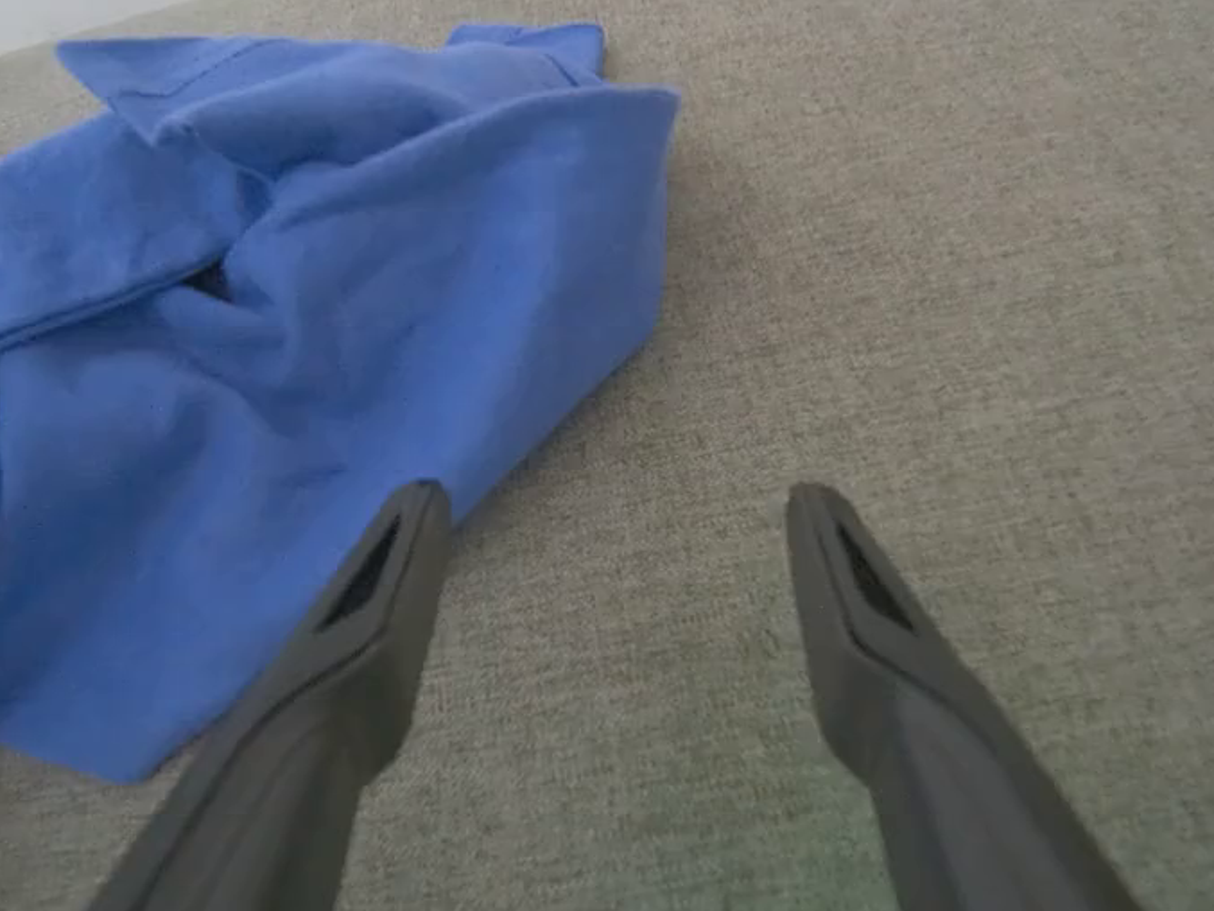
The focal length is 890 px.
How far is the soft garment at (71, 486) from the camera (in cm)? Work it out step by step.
Physical size ≈ 11.3 cm
Opposite edges: (0, 162), (135, 776)
Size in the image = √((135 − 0)² + (776 − 162)²) = 629 px
Distance from the camera = focal length × physical size ÷ size in the image = 890 × 11.3 ÷ 629 = 16.0 cm
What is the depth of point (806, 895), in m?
0.121
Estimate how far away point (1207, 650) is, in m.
0.129
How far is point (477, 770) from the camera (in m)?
0.137
